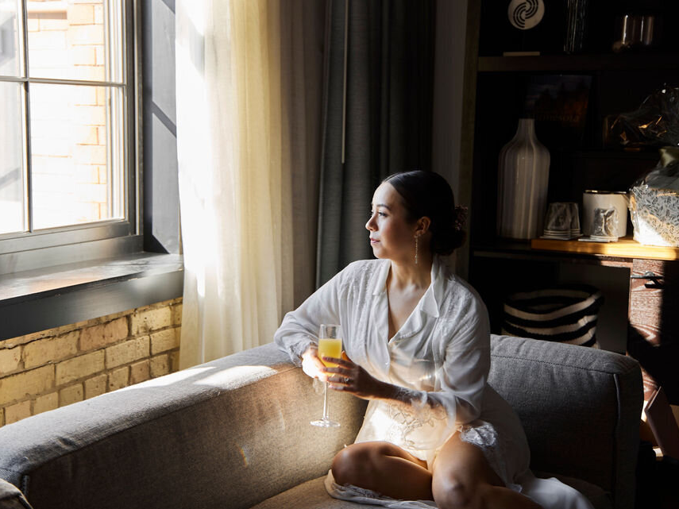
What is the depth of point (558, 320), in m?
3.039
